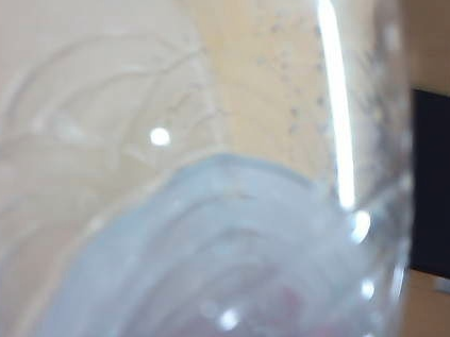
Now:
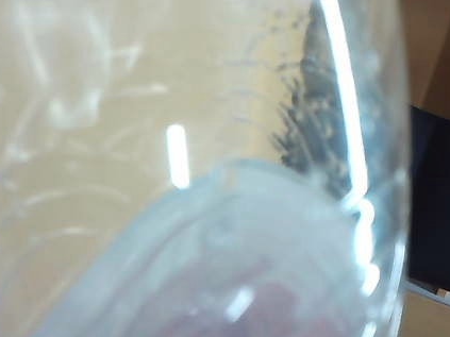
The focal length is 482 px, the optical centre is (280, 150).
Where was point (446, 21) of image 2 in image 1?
out of view
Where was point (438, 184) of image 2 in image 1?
out of view
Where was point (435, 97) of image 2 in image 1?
out of view
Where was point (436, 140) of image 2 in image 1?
out of view
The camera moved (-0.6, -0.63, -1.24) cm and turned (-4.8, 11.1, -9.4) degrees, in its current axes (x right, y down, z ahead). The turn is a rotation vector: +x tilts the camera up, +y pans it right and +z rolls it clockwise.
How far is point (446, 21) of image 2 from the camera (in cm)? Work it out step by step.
Match in image 1: out of view, so can't triangulate
Estimated depth ~ 155.0 cm
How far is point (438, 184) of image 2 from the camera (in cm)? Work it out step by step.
Match in image 1: out of view, so can't triangulate
Estimated depth ~ 119.5 cm
